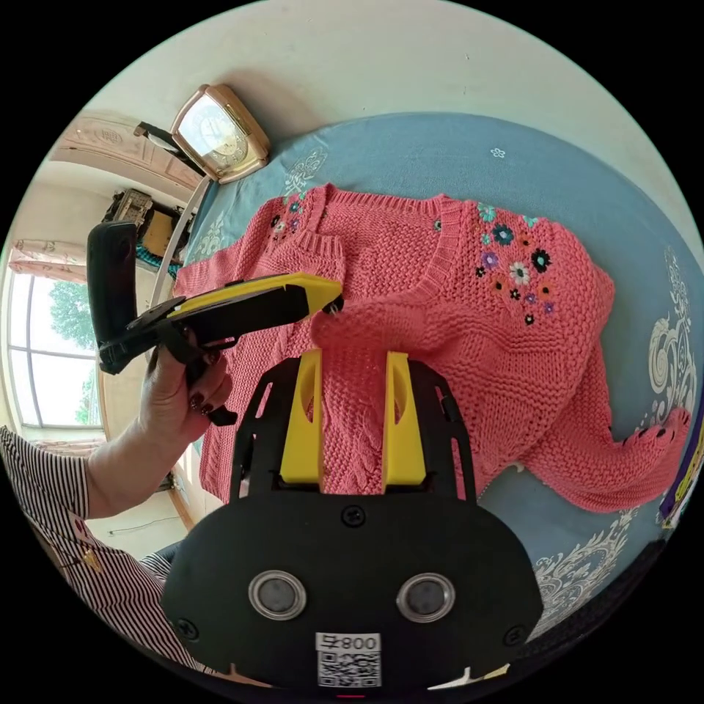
Query: How far does the camera sit from point [469, 262]? Tell me briefly.
Result: That's 16.7 centimeters.
Query: Checking: how far is point [440, 197] from point [287, 224]? Tell me briefly.
Result: They're about 22.5 centimeters apart.
Query: Depth of point [440, 197] from the viewer? Tell me briefly.
Result: The camera is 17.0 centimeters from point [440, 197].
